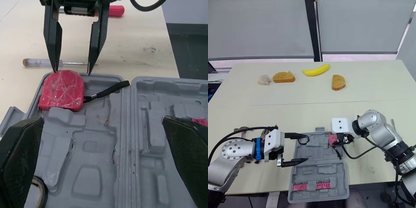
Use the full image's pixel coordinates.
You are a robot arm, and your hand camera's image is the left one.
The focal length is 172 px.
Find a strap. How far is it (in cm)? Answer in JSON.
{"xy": [106, 91], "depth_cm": 23.1}
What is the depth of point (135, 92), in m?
0.219
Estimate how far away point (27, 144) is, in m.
0.074
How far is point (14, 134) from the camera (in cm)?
6.9
